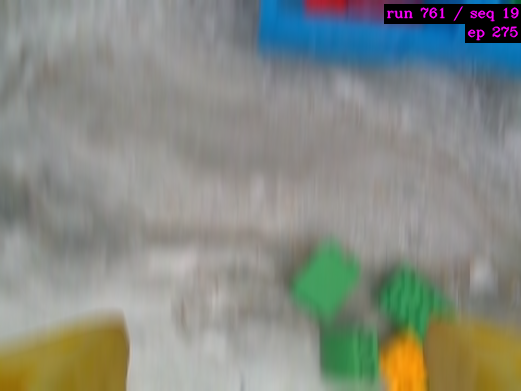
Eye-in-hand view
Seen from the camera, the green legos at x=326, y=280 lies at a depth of 0.275 meters.
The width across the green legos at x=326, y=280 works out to 0.033 meters.
